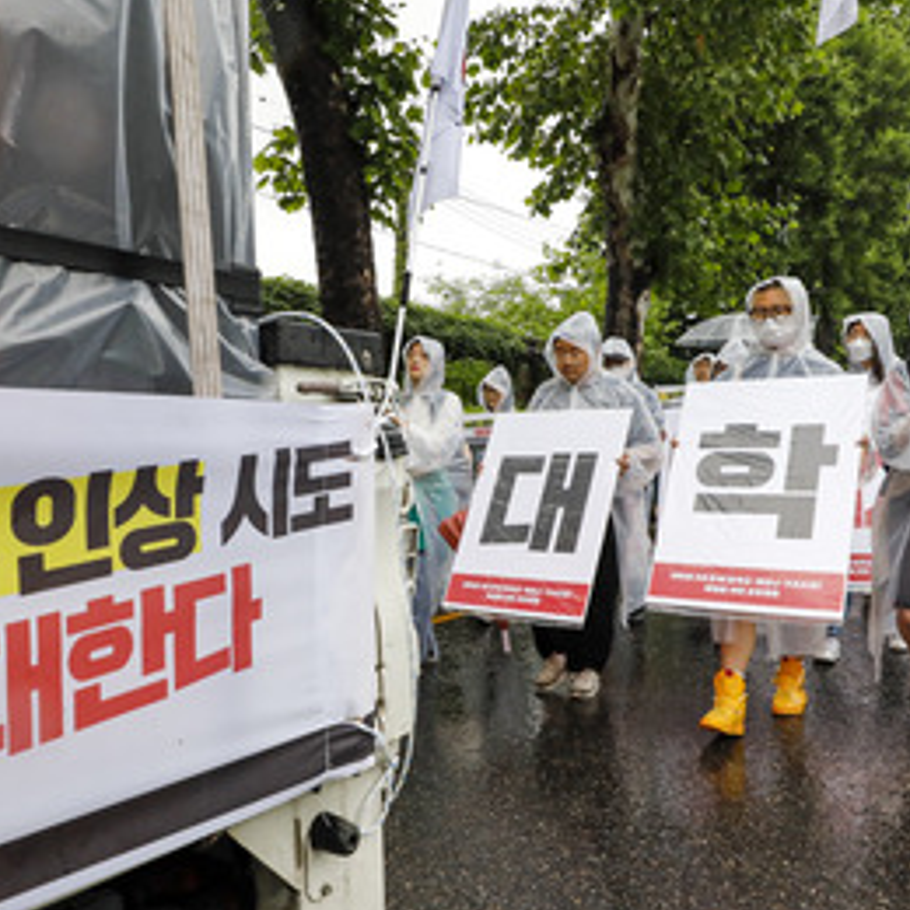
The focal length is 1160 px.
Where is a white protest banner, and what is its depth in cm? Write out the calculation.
Location: (761, 498)
Edge pixels: (722, 610), (803, 379)
Apparent span = sqrt((803 - 722)^2 + (610 - 379)^2) = 245 px
Actual span: about 85.1 cm
Distance = focal length * actual span / apparent span = 1160 * 85.1 / 245 = 402.9 cm
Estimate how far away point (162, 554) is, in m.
1.700
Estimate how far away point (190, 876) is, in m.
1.995
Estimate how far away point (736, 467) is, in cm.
415.7
